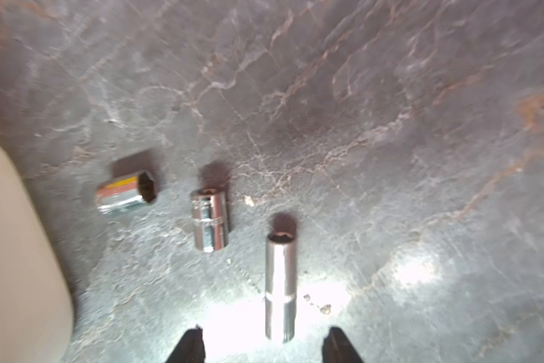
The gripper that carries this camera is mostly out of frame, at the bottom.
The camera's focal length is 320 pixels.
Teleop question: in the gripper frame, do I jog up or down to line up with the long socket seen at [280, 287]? down
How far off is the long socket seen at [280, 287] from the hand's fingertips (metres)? 0.056
